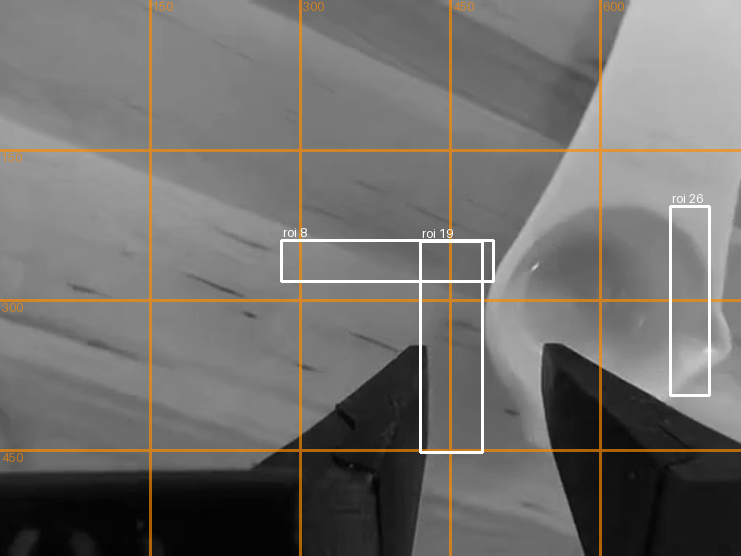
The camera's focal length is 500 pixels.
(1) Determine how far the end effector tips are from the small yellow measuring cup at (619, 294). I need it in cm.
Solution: 4.3
